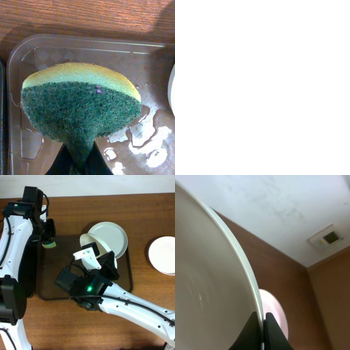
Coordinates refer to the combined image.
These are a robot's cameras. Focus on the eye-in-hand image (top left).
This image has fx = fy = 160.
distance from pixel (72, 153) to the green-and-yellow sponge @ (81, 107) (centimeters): 2.1
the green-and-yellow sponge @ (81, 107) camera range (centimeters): 7.1
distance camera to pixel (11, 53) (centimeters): 19.3
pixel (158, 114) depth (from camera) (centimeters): 27.0
